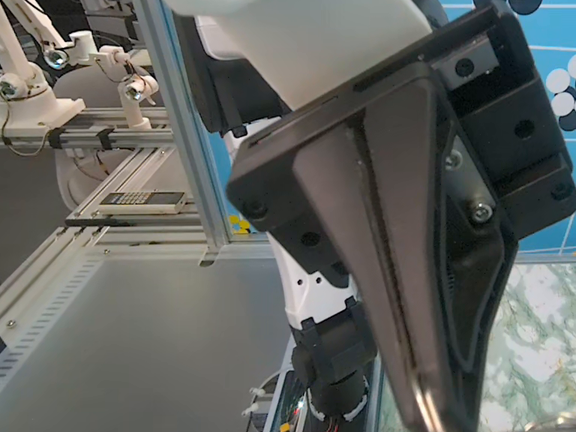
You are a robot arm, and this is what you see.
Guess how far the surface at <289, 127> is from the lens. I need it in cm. 15.8 centimeters
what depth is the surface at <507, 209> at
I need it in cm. 15.1 centimeters
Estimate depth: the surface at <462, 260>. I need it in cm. 14.1 centimeters
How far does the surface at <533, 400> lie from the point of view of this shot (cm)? 56.2 centimeters
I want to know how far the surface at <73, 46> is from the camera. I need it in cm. 123.2 centimeters
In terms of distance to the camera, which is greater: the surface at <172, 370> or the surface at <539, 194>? the surface at <172, 370>
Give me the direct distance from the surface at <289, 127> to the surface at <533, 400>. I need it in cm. 55.3 centimeters
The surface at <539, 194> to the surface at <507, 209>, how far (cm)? 1.2 centimeters
